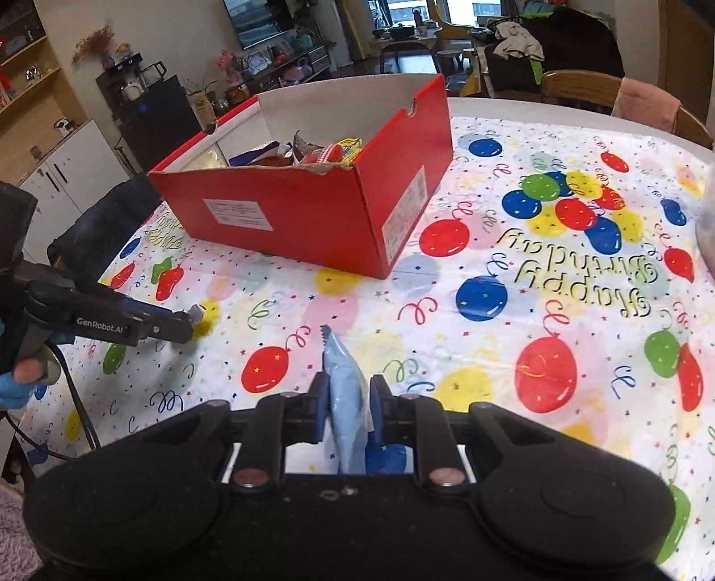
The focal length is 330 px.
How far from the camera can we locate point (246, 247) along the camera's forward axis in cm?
33.7

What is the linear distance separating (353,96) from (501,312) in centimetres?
31.1

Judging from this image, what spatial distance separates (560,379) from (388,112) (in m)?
0.337

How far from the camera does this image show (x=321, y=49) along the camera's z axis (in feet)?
10.968

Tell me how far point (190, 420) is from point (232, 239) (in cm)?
29.1

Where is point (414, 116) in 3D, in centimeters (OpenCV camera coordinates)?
(5.2, -15.6, 24.2)

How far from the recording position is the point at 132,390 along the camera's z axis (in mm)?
262

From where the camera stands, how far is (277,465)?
2.40 inches

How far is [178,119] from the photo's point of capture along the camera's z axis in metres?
1.917

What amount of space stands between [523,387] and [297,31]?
4.733 meters

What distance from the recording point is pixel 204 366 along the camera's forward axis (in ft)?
0.850

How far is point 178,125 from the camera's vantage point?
192.6cm

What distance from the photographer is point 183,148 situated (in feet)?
1.123

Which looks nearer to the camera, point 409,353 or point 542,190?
point 409,353

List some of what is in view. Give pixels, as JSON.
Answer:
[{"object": "light blue snack packet", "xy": [346, 393]}]

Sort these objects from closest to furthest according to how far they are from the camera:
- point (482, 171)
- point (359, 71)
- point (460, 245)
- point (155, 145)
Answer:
point (460, 245)
point (482, 171)
point (155, 145)
point (359, 71)

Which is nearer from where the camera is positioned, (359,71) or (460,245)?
(460,245)

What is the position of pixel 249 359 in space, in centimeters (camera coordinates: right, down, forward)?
(-8.0, 4.3, 25.2)
